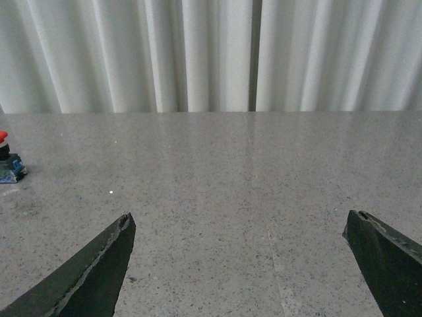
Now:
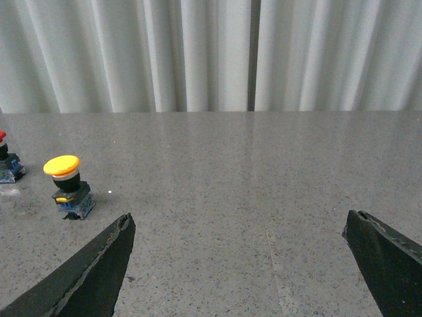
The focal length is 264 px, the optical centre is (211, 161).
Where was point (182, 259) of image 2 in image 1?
[183, 260]
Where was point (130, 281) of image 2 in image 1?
[132, 281]
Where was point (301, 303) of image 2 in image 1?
[302, 304]
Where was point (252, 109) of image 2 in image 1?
[253, 110]
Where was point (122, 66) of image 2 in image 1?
[124, 66]
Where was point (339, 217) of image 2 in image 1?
[341, 218]
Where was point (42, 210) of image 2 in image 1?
[43, 210]
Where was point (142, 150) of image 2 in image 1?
[143, 151]
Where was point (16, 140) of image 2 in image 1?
[18, 140]
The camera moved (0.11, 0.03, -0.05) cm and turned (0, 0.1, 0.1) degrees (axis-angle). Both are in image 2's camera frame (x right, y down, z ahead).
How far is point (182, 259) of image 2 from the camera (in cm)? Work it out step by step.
In image 1: (183, 260)
Lens distortion: small
Corrected for the turn = (183, 260) rotated by (0, -0.1, -0.1) degrees = (183, 260)
Shift in x = 183 - 182 = 1 px, too small to triangulate
Depth: about 28.2 cm
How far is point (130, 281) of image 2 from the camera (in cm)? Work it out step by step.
In image 1: (132, 281)
Lens distortion: small
Corrected for the turn = (132, 281) rotated by (0, -0.1, -0.1) degrees = (132, 281)
Shift in x = 132 - 130 = 2 px, too small to triangulate
Depth: about 26.1 cm
